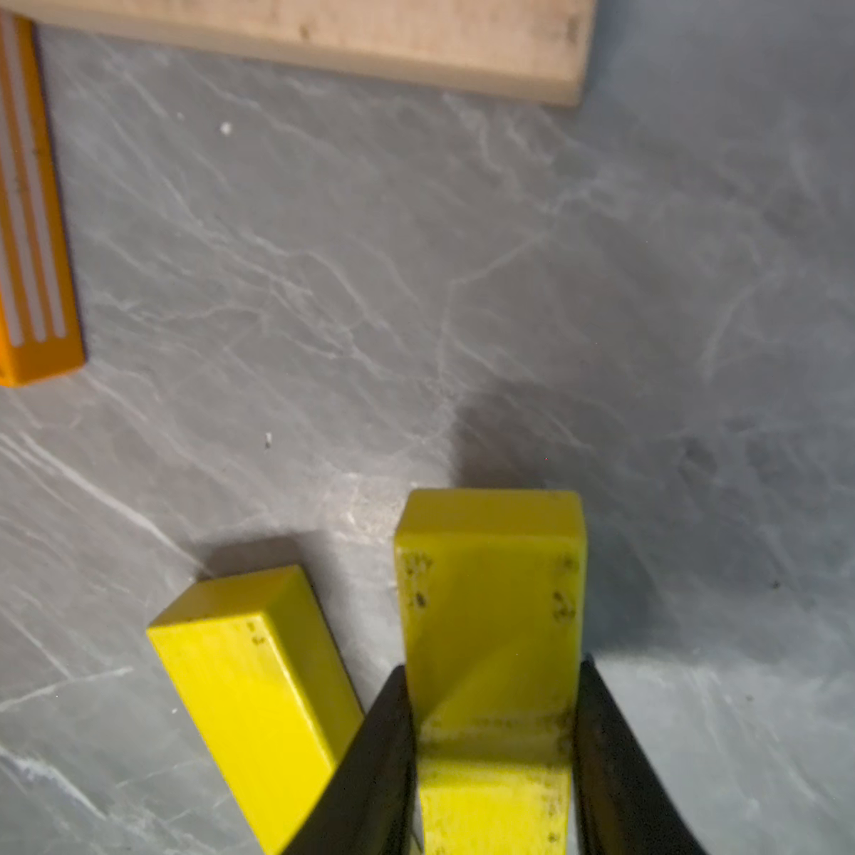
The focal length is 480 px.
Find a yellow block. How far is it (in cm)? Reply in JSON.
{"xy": [489, 547], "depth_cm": 7.1}
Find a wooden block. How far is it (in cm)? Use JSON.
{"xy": [508, 48], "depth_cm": 5.9}
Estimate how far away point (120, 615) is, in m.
0.119
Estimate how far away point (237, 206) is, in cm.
8.4
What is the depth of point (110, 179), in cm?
8.6
